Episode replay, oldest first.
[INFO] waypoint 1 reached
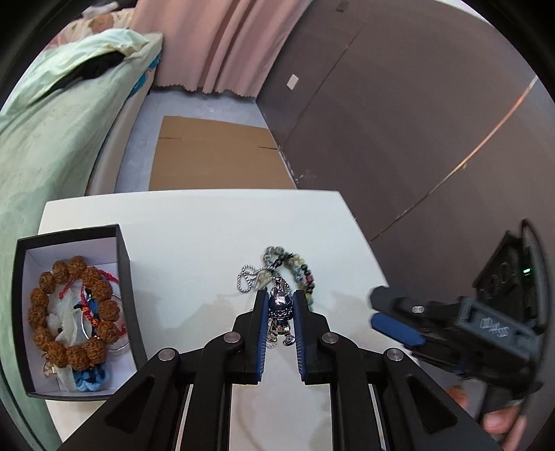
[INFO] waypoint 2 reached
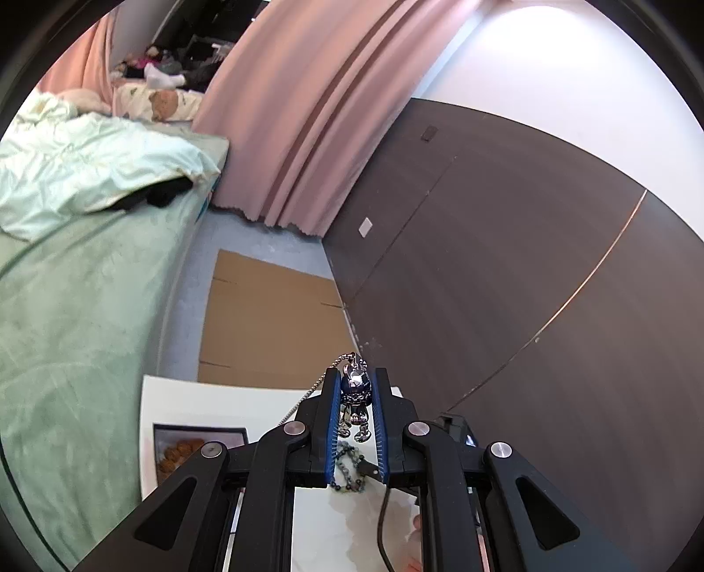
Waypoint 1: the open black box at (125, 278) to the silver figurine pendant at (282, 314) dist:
4.5 inches
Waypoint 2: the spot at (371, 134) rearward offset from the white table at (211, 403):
41.0 inches
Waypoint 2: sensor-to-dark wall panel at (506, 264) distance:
28.3 inches
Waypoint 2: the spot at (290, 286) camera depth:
52.7 inches
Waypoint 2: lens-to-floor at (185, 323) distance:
33.3 inches
